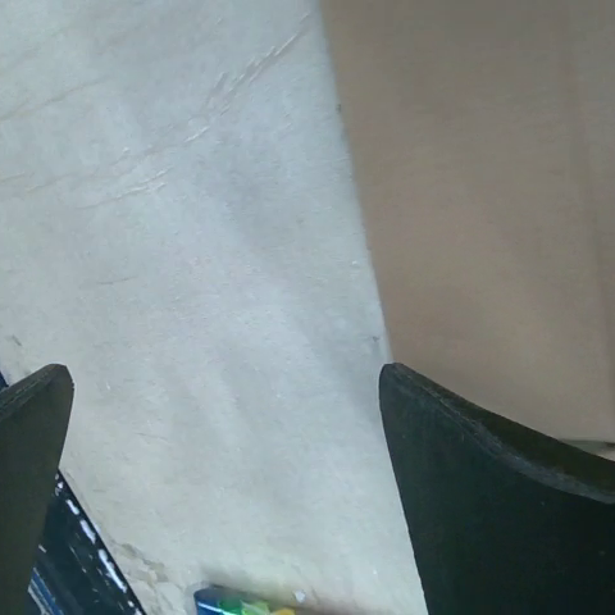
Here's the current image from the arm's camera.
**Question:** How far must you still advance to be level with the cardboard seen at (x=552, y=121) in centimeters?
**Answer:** Still 5.2 centimetres.

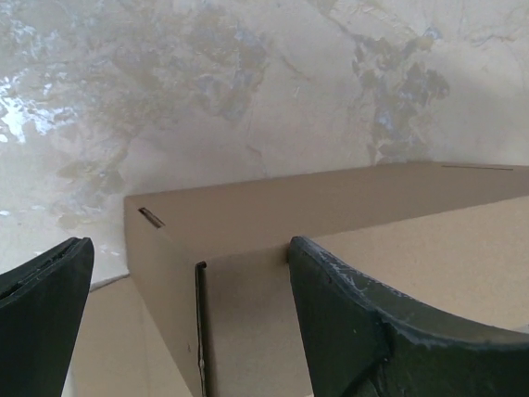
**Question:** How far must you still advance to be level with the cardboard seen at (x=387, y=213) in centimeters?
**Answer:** Still 3.1 centimetres.

